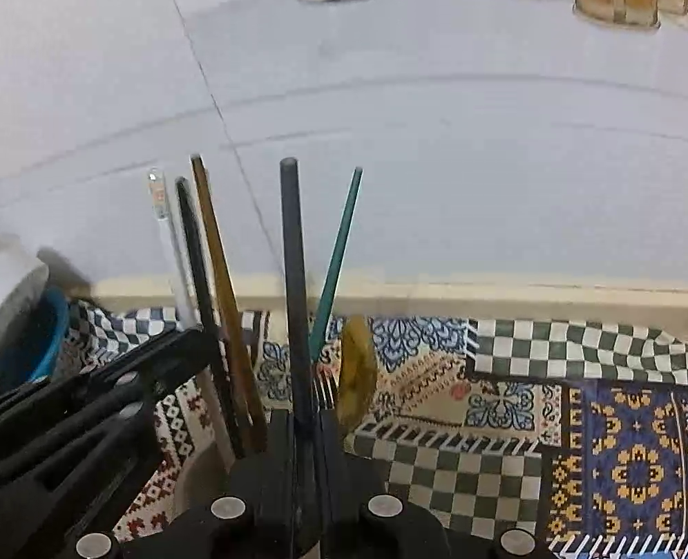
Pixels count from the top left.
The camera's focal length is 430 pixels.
Compute the depth of the spot at pixel 562,387 in camera coordinates. Give it in m. Roughly is fine. Answer in a sentence. The spot at pixel 562,387 lies at roughly 0.28 metres from the camera.
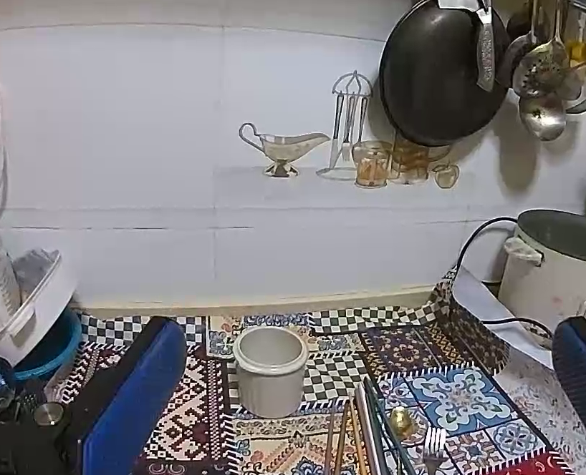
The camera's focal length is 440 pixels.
Compute the depth of the gold spoon at 401,423 in camera coordinates. Give it in m. Roughly is fine. Answer in a sentence. The gold spoon at 401,423 lies at roughly 0.52 metres from the camera.
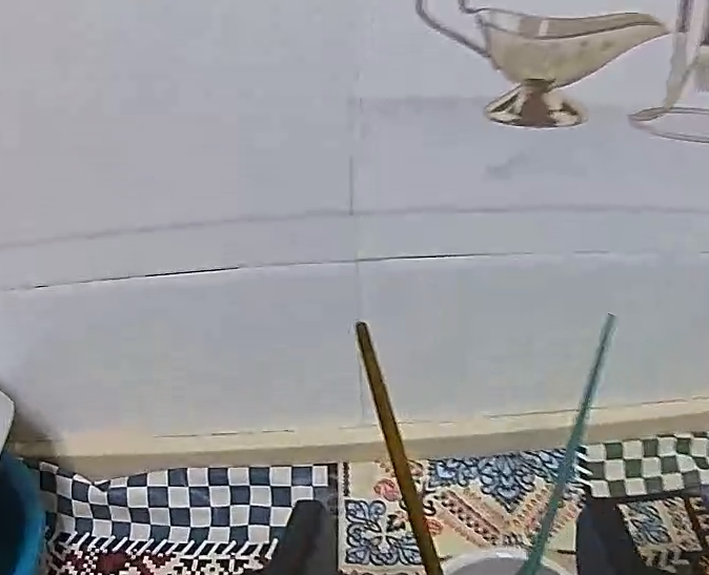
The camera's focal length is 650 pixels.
Compute the depth of the spot at pixel 137,439 in camera coordinates. Give it in m. Roughly is fine. Answer in a sentence. The spot at pixel 137,439 lies at roughly 0.44 metres from the camera.
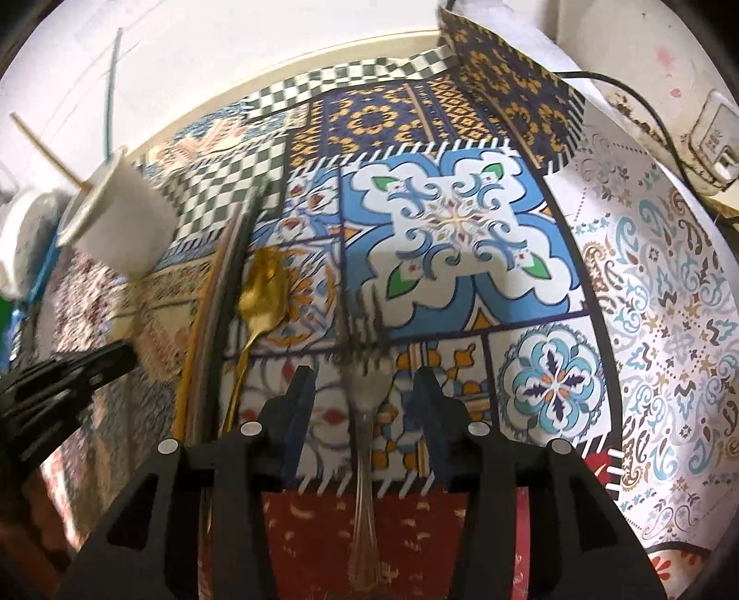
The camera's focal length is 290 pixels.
Compute the depth of the silver fork at 365,416 in camera coordinates. Give it in m. Roughly is fine. Answer in a sentence. The silver fork at 365,416 lies at roughly 0.13 metres from the camera.
